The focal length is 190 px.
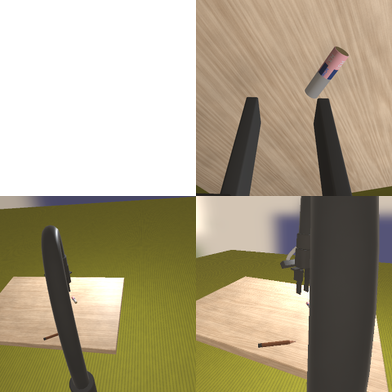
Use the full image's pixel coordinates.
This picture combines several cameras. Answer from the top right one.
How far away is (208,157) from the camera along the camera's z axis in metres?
0.27

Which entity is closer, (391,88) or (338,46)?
(338,46)

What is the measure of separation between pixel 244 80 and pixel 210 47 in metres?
0.04

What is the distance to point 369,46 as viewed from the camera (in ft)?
0.53

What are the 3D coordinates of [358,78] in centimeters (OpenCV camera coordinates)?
(6.2, -1.8, 18.1)

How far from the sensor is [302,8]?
0.14 meters

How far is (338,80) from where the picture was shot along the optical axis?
0.18 meters

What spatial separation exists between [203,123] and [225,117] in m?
0.03

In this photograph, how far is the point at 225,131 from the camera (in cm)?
23.2

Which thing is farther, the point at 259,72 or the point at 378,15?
the point at 259,72

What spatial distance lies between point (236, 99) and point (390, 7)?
0.16 m

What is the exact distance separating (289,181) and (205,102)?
19.2 centimetres

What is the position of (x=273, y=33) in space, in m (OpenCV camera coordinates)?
(-0.017, -0.054, 0.154)

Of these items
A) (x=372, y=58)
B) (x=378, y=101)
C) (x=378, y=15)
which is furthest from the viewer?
(x=378, y=101)

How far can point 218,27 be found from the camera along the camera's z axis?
0.495 ft

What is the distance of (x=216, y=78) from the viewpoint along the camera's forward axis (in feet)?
0.60

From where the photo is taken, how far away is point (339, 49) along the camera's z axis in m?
0.16
